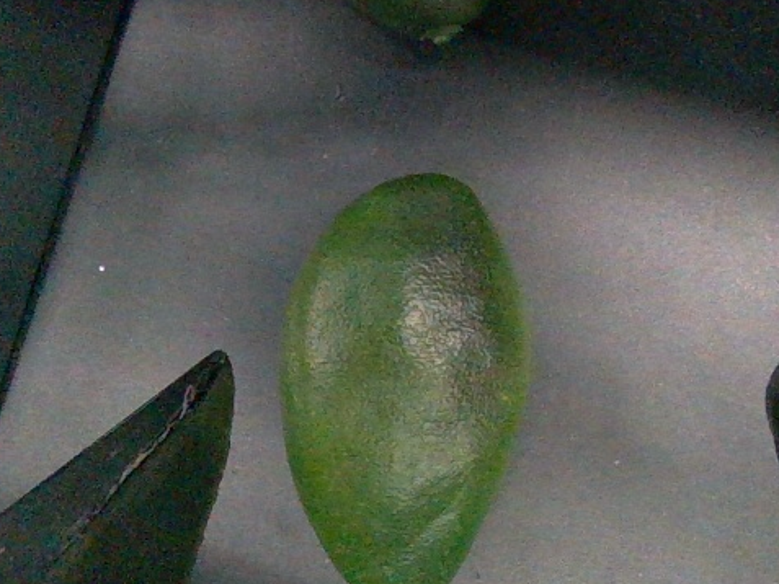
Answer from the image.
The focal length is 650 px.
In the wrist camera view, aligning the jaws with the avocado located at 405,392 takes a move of 1.6 centimeters left and 2.1 centimeters down.
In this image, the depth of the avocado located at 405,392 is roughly 12.7 centimeters.
